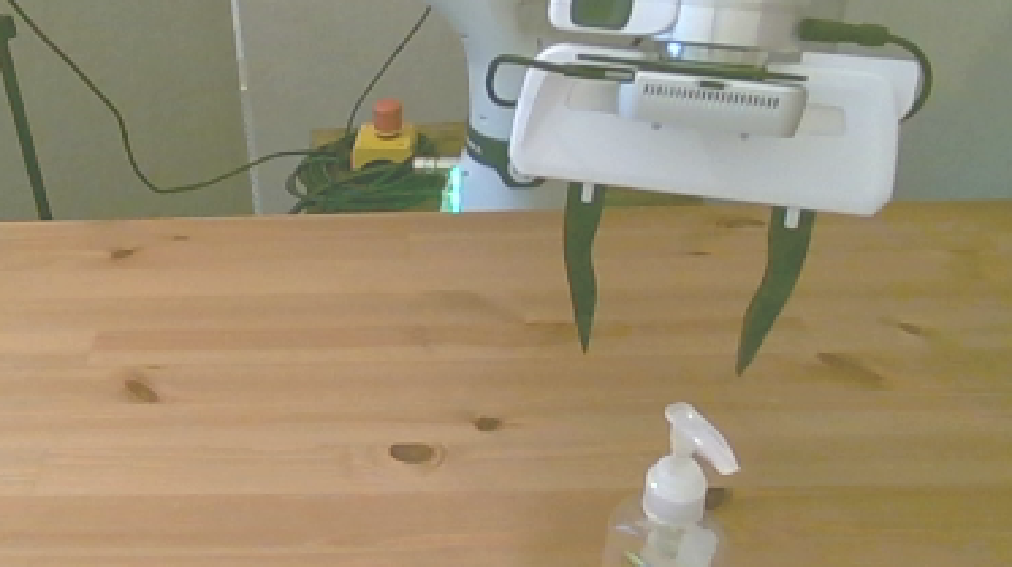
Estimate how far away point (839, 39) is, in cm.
53.5
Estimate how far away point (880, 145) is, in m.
0.531
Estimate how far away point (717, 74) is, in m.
0.531
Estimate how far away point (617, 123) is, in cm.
56.4
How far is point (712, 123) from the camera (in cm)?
55.1
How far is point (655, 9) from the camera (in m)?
0.525
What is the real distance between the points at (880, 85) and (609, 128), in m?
0.132
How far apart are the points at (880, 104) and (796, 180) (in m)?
0.053
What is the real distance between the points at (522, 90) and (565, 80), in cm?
2.3
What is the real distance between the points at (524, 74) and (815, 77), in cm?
14.4
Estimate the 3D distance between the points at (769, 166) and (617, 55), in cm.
9.7
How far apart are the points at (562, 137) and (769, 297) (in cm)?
14.0
